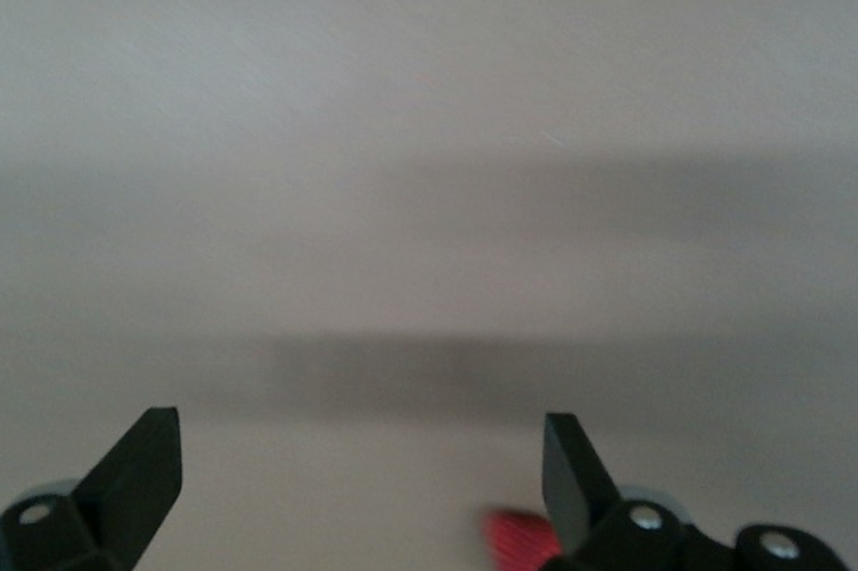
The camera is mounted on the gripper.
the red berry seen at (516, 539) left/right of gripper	Right
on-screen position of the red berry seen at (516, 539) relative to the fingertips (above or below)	Below
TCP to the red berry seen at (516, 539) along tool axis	0.058 m
